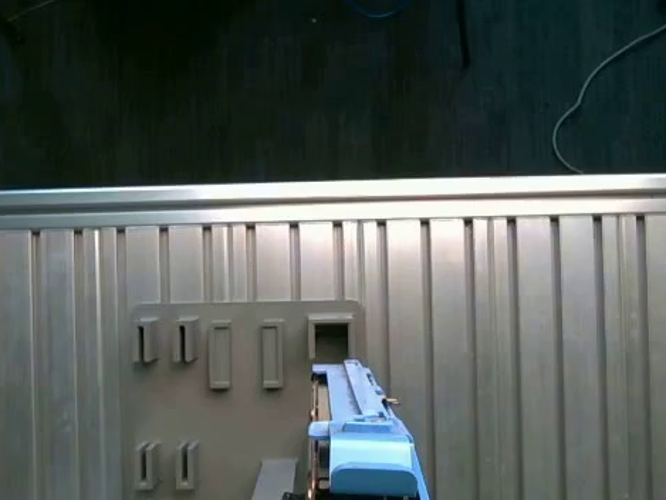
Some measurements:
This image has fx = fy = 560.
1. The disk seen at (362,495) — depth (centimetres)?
~10.9 cm
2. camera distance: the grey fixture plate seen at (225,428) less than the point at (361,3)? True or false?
true
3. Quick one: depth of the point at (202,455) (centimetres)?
~49.1 cm
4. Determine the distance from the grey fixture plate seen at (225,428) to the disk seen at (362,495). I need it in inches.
~16.2 in
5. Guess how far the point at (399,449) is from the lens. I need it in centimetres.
~11.2 cm
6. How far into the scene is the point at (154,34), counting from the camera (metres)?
~1.357 m
